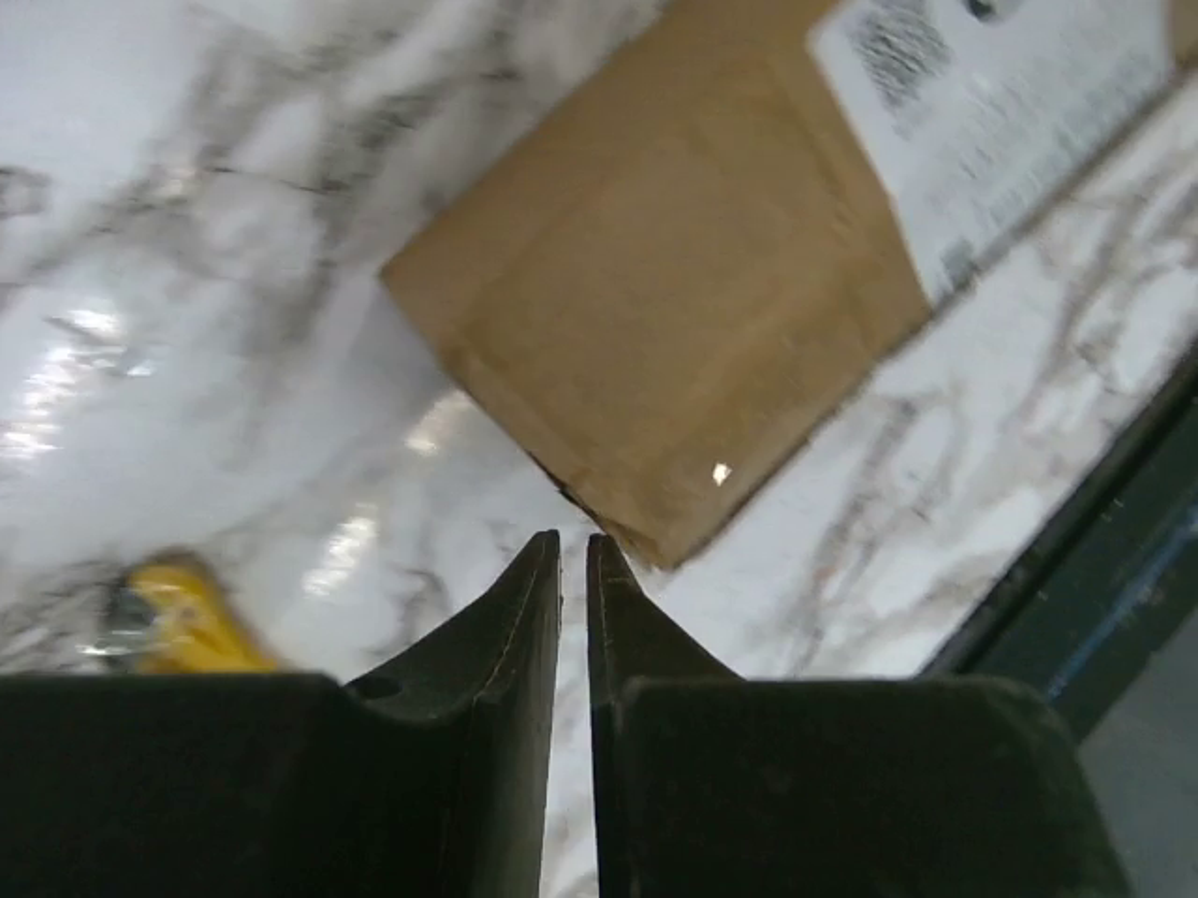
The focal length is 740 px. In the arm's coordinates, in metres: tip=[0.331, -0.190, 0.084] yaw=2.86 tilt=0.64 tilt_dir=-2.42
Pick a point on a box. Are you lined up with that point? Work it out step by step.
Box: at (693, 260)
Where the gripper would land if lowered vertically: (491, 447)
Offset right in the image ≈ 0.022 m
Offset up in the image ≈ 0.057 m
Image right, in the arm's axes = (cos(yaw), sin(yaw)) = (cos(2.86), sin(2.86)) = (-0.961, 0.278)
Image up, in the arm's axes = (-sin(yaw), cos(yaw)) = (-0.278, -0.961)
Move = offset right × image right + offset up × image up = 0.022 × (-0.961, 0.278) + 0.057 × (-0.278, -0.961) = (-0.037, -0.049) m
Target = tip + move = (0.331, -0.190) + (-0.037, -0.049) = (0.294, -0.239) m
Length of the move = √((-0.037)² + (-0.049)²) = 0.061 m
Lined up (within 0.02 m)? 0.061 ≥ 0.02, so no
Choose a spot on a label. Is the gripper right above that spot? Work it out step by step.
Label: at (976, 101)
Where the gripper would land if lowered vertically: (491, 447)
Offset right in the image ≈ 0.080 m
Offset up in the image ≈ 0.086 m
Image right, in the arm's axes = (cos(yaw), sin(yaw)) = (cos(2.86), sin(2.86)) = (-0.961, 0.278)
Image up, in the arm's axes = (-sin(yaw), cos(yaw)) = (-0.278, -0.961)
Move = offset right × image right + offset up × image up = 0.080 × (-0.961, 0.278) + 0.086 × (-0.278, -0.961) = (-0.101, -0.060) m
Target = tip + move = (0.331, -0.190) + (-0.101, -0.060) = (0.230, -0.250) m
Length of the move = √((-0.101)² + (-0.060)²) = 0.117 m
Lined up (within 0.02 m)? 0.117 ≥ 0.02, so no
